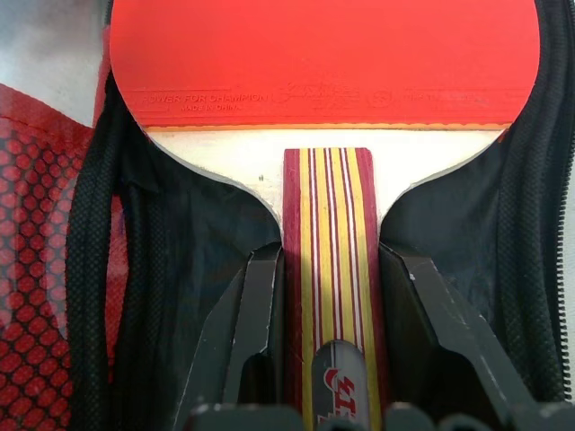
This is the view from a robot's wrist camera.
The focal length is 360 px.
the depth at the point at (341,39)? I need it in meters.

Roughly 0.111 m.

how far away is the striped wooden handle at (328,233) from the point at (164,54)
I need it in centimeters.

That's roughly 7.5 cm.

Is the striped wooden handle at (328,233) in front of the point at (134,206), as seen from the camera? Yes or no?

Yes

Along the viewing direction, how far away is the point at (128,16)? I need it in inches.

I'd estimate 4.5 in.

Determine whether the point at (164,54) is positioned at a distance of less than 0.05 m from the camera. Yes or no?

No

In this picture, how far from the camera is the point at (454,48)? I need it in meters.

0.112 m from the camera.

